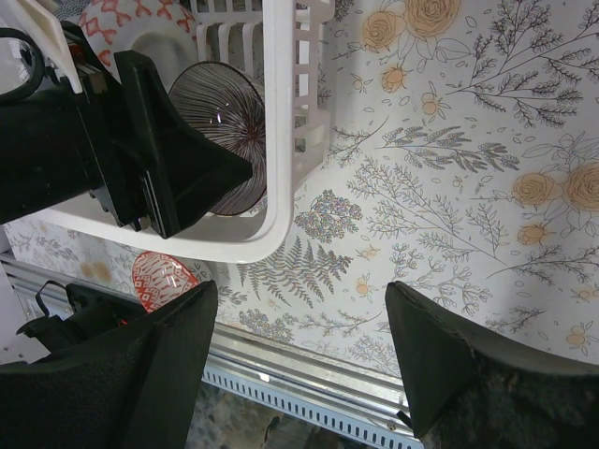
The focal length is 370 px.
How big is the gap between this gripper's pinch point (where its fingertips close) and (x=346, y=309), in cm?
28.1

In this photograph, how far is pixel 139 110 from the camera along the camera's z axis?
0.576 ft

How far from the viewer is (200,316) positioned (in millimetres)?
123

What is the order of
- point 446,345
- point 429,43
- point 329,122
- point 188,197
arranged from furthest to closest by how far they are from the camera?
point 329,122 > point 429,43 > point 188,197 > point 446,345

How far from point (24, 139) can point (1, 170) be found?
0.02 metres

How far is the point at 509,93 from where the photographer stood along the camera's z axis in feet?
0.90

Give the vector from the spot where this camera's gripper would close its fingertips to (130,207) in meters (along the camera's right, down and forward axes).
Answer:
(-0.098, -0.031, 0.060)

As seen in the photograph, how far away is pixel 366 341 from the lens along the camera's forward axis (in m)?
0.42

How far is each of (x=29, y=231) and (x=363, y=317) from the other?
2.002 feet

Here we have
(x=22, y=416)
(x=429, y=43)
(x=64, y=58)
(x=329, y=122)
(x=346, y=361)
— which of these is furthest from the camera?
(x=346, y=361)

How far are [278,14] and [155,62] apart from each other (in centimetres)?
14.9

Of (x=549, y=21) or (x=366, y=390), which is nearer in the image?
(x=549, y=21)

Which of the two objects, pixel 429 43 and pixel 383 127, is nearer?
pixel 429 43

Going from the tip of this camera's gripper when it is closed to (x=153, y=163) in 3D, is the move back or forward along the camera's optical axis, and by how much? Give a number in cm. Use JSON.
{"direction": "forward", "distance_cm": 4.2}

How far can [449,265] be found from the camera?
0.34 metres

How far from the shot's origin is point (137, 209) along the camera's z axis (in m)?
0.21

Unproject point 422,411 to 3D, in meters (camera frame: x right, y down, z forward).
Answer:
(0.034, 0.052, 0.104)

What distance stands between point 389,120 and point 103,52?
0.769ft

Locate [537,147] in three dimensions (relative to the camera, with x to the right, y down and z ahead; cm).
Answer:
(18.1, -6.3, 27.9)

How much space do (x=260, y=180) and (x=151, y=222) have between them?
0.10 meters

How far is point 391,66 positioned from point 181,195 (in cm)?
20.1

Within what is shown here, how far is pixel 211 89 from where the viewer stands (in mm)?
294

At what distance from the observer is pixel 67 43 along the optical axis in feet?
0.60

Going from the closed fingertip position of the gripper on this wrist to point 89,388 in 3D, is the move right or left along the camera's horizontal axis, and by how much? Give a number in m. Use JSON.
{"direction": "left", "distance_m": 0.035}

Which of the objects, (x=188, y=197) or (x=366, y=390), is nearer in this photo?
(x=188, y=197)

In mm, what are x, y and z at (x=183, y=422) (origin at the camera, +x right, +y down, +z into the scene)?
(-35, 57, 107)

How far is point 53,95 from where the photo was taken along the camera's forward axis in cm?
18.0
